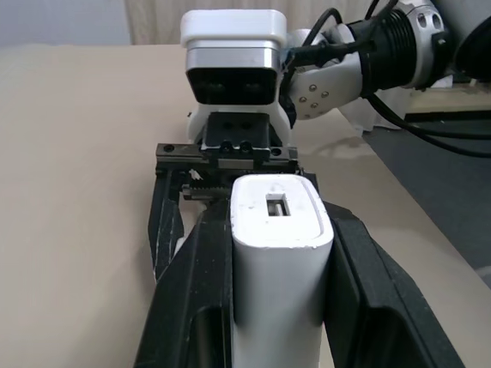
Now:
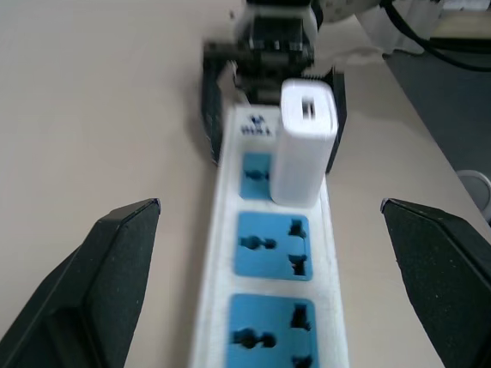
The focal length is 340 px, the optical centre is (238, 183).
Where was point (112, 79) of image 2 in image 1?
[55, 195]
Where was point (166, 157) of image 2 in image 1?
[105, 307]
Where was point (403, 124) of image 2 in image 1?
[414, 233]
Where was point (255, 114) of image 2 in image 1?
moved
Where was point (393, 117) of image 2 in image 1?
[399, 224]
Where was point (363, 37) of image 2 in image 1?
[347, 127]
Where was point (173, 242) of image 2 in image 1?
out of view
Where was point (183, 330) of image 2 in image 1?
out of view
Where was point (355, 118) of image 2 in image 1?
hidden
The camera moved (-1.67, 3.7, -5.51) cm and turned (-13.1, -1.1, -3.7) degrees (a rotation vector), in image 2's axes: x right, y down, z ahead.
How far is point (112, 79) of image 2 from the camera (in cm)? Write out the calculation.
In image 1: (55, 195)
Lens distortion: small
With the camera's turn undone = (55, 195) rotated by (13.1, 1.1, 3.7) degrees = (62, 105)
Disparity in x = 62 − 112 = -50 px
Pixels from centre = 62 − 238 = -176 px
Depth = (focal length × move right − pixels from centre × move ahead) ÷ disparity = (340 × (-1.67) − (-176) × (-5.51)) ÷ (-50) = (-567.8 − 969.76) ÷ (-50) = -1537.56 ÷ (-50) = 30.8 cm
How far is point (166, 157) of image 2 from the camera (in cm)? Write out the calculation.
In image 1: (105, 307)
Lens distortion: small
With the camera's turn undone = (105, 307) rotated by (13.1, 1.1, 3.7) degrees = (114, 216)
Disparity in y = 216 − 157 = 59 px
Pixels from centre = 216 − 183 = 33 px
Depth = (focal length × move down − pixels from centre × move ahead) ÷ disparity = (340 × 3.7 − 33 × (-5.51)) ÷ 59 = (1258 − (-181.83)) ÷ 59 = 1439.83 ÷ 59 = 24.4 cm
